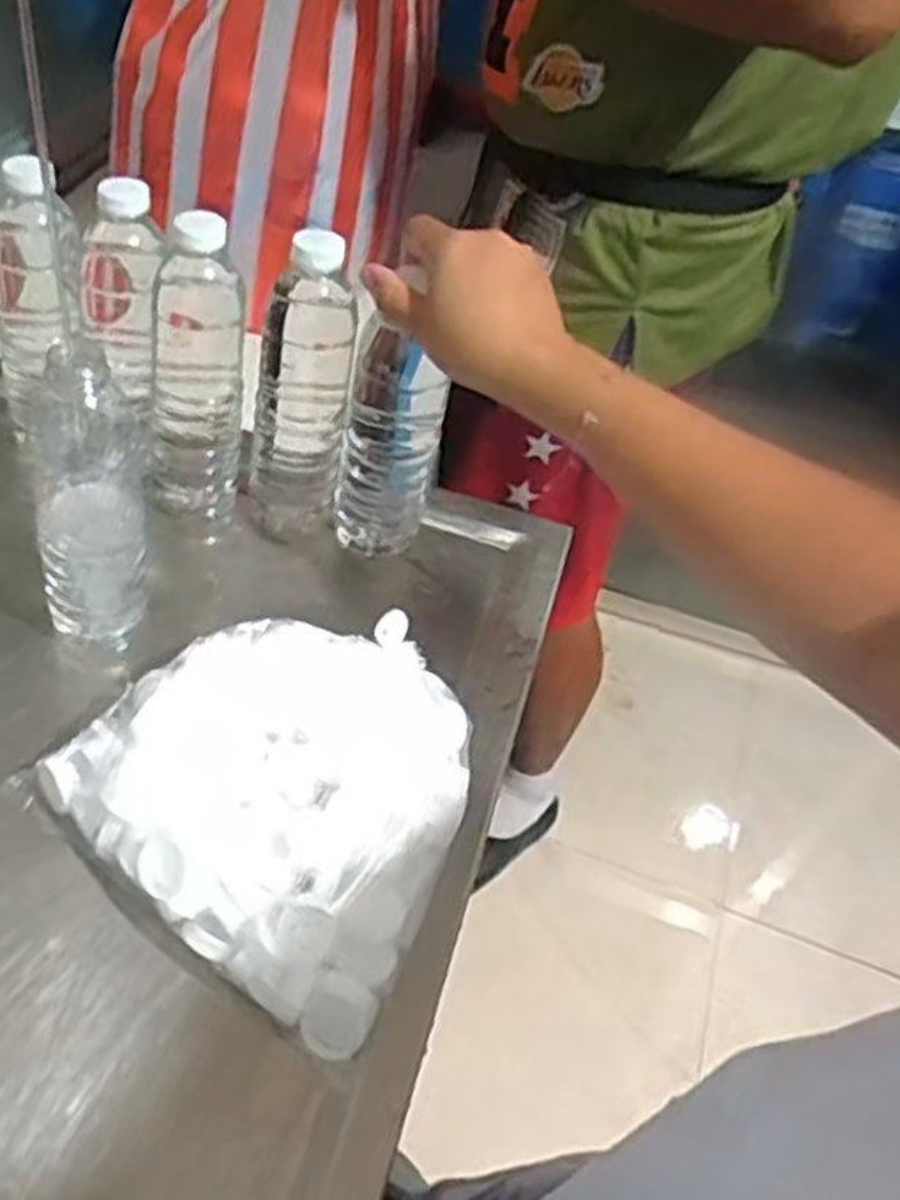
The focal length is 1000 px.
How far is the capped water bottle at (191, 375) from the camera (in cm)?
66.0
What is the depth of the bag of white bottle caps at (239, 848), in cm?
55.0
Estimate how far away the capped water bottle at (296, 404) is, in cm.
65.7
